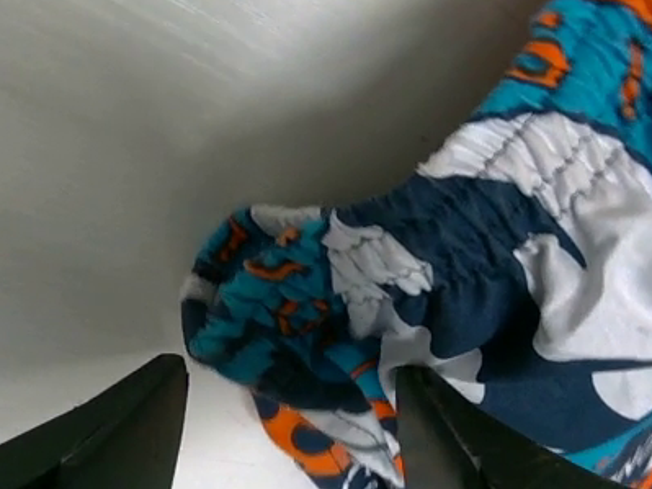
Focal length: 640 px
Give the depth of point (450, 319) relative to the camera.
About 12.4 centimetres
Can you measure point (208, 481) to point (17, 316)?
About 9.2 centimetres
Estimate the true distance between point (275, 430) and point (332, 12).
About 10.5 centimetres
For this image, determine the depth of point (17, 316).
About 13.7 centimetres
